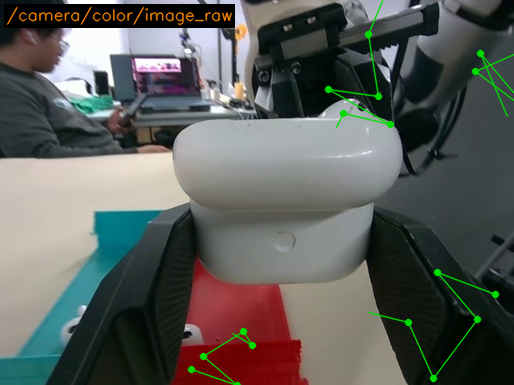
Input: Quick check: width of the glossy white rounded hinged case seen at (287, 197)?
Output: 54 mm
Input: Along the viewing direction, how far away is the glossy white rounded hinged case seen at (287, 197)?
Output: 74 mm
